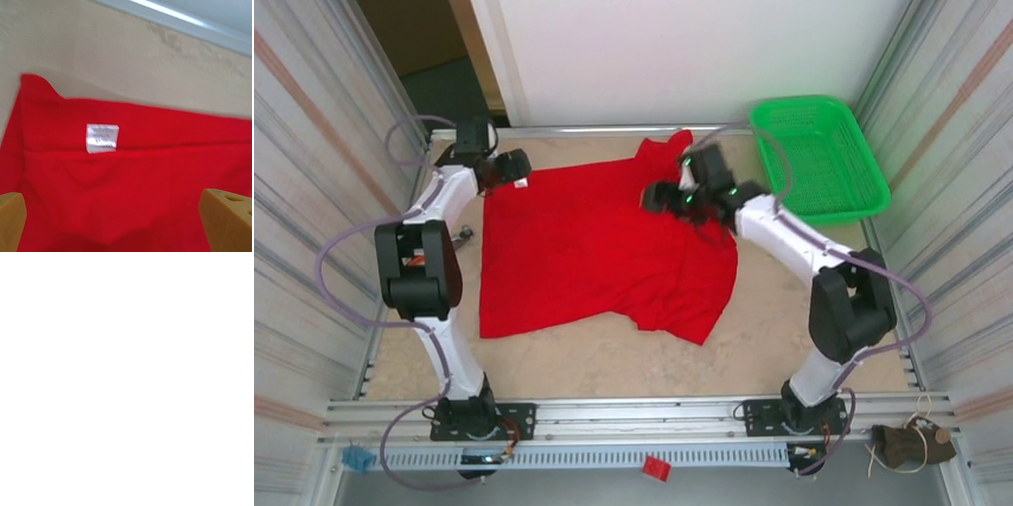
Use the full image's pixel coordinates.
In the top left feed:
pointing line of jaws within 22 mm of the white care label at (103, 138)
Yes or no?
No.
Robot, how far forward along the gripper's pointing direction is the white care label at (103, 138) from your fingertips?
Around 0.117 m.
